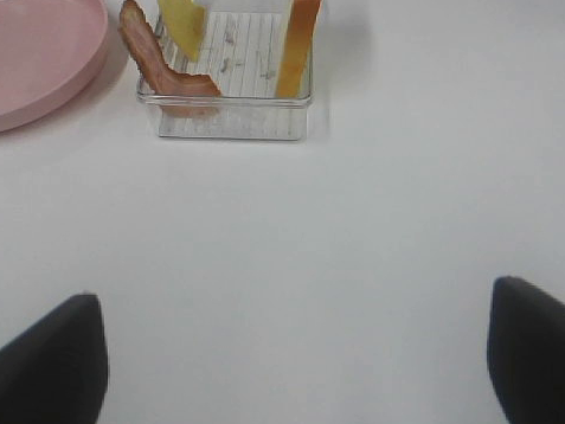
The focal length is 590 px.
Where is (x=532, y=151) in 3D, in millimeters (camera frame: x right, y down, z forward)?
(196, -48, 464)

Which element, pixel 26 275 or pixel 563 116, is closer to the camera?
pixel 26 275

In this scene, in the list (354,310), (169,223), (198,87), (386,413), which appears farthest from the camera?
(198,87)

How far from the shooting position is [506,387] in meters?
0.12

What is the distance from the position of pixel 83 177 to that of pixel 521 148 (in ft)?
1.12

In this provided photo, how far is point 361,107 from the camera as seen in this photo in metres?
0.49

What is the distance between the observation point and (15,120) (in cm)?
46.4

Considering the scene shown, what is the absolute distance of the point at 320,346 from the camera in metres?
0.37

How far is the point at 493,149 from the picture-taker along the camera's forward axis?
46.5cm

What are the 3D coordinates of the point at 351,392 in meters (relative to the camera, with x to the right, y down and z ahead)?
(0.040, 0.105, 0.354)

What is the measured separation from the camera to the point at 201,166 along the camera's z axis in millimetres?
459

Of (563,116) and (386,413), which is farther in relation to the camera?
(563,116)

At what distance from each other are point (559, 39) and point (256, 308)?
1.268ft

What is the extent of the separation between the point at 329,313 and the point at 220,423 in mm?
93

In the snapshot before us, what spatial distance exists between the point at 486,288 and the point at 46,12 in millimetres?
466

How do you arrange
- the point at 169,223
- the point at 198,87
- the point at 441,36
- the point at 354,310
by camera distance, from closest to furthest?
the point at 354,310, the point at 169,223, the point at 198,87, the point at 441,36

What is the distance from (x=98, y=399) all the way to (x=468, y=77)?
47.0 centimetres

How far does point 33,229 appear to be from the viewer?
425mm

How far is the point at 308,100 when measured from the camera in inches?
17.28

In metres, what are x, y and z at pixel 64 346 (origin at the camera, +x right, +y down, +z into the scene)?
(-0.036, 0.022, 0.101)

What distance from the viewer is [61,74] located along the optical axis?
0.51 m

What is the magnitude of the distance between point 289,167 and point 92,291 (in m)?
0.17

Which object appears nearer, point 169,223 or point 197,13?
point 169,223
